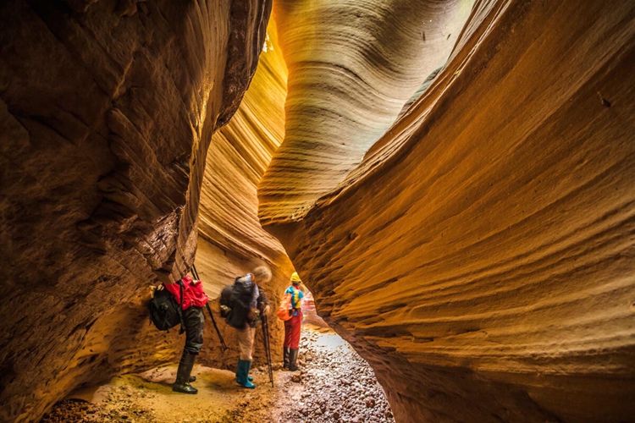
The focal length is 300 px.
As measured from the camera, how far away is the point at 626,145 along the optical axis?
1107mm

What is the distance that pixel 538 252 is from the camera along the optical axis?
4.36 ft

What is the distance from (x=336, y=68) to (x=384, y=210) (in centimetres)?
352

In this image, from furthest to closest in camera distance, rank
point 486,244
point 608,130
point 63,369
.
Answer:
point 63,369
point 486,244
point 608,130

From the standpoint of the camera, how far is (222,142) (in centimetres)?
518

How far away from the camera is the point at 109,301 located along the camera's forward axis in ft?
6.71

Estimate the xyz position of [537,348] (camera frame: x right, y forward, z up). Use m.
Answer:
(0.92, 1.26, -0.57)

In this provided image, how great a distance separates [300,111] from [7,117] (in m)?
4.09

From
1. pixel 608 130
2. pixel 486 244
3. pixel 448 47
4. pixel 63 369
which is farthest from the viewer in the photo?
pixel 448 47

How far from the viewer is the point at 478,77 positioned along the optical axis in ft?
5.91

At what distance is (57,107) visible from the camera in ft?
3.04

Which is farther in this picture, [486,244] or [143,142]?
[486,244]

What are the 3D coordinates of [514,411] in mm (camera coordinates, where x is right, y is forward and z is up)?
(985, 1509, -1002)

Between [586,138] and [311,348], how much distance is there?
21.2 feet

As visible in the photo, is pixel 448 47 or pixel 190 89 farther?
pixel 448 47

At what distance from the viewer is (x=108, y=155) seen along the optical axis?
1152 mm

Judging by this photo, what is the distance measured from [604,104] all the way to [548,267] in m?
0.69

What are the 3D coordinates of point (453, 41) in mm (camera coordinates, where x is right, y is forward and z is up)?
(2569, 5699, 3209)

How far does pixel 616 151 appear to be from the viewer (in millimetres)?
1136

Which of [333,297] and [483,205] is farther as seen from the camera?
[333,297]

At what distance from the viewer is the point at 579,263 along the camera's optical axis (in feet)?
3.87

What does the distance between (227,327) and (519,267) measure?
14.6 ft

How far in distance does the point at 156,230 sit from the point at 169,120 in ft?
2.10
